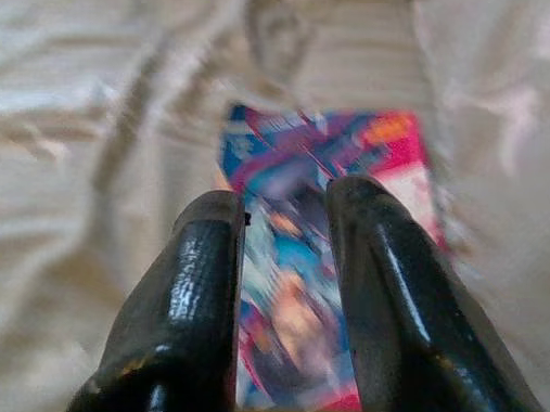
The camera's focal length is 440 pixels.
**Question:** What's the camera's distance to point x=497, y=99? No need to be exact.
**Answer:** About 28 cm.

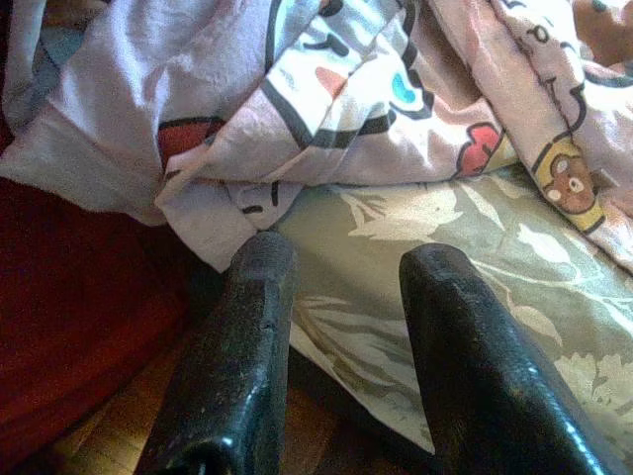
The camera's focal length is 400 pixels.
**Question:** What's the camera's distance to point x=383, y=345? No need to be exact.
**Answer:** About 34 cm.

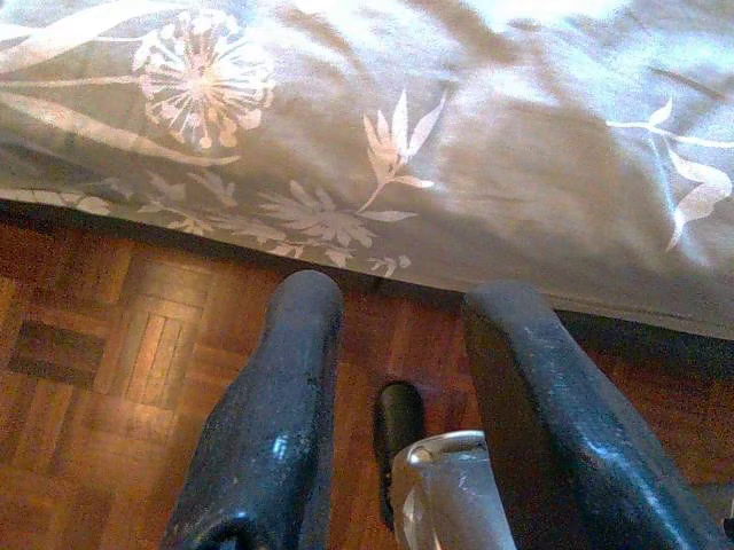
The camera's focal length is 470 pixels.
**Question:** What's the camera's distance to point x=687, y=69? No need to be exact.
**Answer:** About 27 cm.

